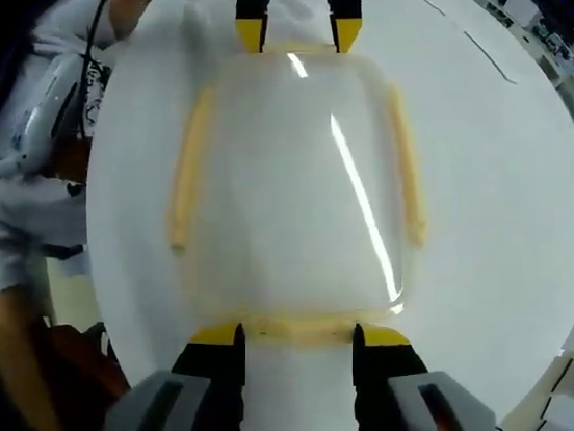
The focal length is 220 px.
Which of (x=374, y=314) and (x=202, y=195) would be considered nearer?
(x=374, y=314)

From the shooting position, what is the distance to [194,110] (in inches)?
5.88

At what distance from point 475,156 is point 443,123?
0.134ft

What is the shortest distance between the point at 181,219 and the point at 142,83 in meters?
0.17

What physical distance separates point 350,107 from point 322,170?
0.06m

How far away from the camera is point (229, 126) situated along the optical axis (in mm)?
143

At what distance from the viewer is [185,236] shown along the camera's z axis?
0.425 ft

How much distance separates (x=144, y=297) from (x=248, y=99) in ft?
0.53

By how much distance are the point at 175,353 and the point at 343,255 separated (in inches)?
5.20

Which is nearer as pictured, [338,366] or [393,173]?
[338,366]

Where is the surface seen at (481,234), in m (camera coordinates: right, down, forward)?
(0.149, 0.012, 0.118)

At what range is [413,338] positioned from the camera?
0.11m

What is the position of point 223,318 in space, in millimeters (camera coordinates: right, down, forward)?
(-39, 61, 118)

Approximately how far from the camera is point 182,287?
12.3 cm

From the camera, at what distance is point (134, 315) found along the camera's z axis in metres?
0.12

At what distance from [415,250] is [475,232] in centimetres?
6.2

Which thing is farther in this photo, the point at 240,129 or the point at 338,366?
the point at 240,129

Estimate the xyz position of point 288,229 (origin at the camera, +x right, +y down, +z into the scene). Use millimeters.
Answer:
(1, 8, 127)

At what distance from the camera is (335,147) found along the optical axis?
0.445 ft

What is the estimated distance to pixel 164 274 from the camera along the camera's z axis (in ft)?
0.41

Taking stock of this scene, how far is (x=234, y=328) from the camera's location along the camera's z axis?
93mm
